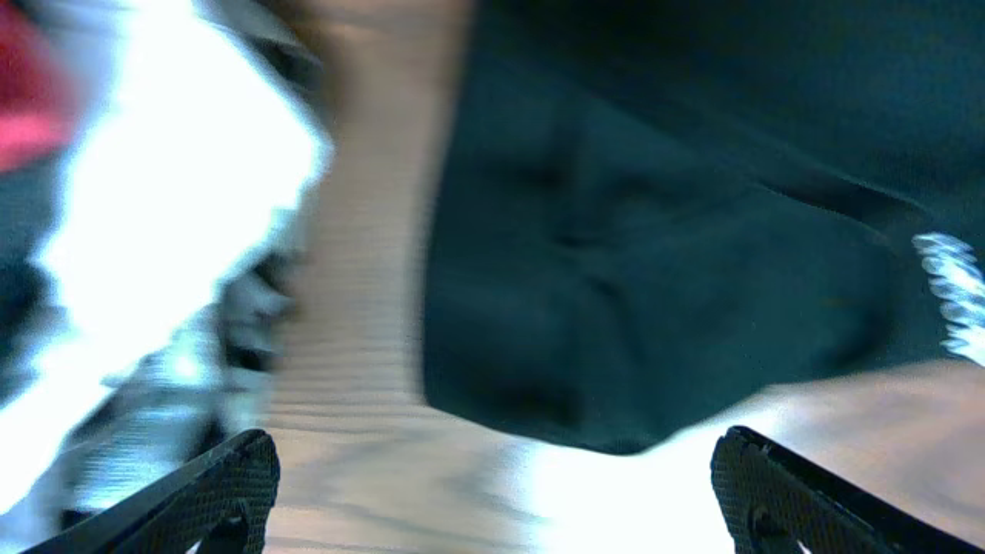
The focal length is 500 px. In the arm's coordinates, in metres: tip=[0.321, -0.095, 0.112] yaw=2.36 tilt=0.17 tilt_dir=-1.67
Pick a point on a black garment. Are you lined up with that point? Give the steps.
Black garment: at (713, 151)
Where the gripper would land: (525, 264)
Offset right in the image ≈ 0.069 m
Offset up in the image ≈ 0.048 m
Image right, in the arm's axes = (cos(yaw), sin(yaw)) = (cos(2.36), sin(2.36)) = (-0.710, 0.704)
Image up, in the arm's axes = (-sin(yaw), cos(yaw)) = (-0.704, -0.710)
Move = offset right × image right + offset up × image up = 0.069 × (-0.710, 0.704) + 0.048 × (-0.704, -0.710) = (-0.083, 0.014) m
Target = tip + move = (0.321, -0.095) + (-0.083, 0.014) = (0.238, -0.081) m
Distance to move = √((-0.083)² + 0.014²) = 0.084 m
Lined up (within 0.02 m)? 0.084 ≥ 0.02, so no
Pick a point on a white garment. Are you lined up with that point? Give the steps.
White garment: at (200, 159)
Where the gripper would land: (525, 264)
Offset right in the image ≈ -0.095 m
Offset up in the image ≈ 0.048 m
Image right, in the arm's axes = (cos(yaw), sin(yaw)) = (cos(2.36), sin(2.36)) = (-0.710, 0.704)
Image up, in the arm's axes = (-sin(yaw), cos(yaw)) = (-0.704, -0.710)
Move = offset right × image right + offset up × image up = -0.095 × (-0.710, 0.704) + 0.048 × (-0.704, -0.710) = (0.034, -0.101) m
Target = tip + move = (0.321, -0.095) + (0.034, -0.101) = (0.355, -0.196) m
Distance to move = √(0.034² + (-0.101)²) = 0.107 m
Lined up (within 0.02 m)? 0.107 ≥ 0.02, so no
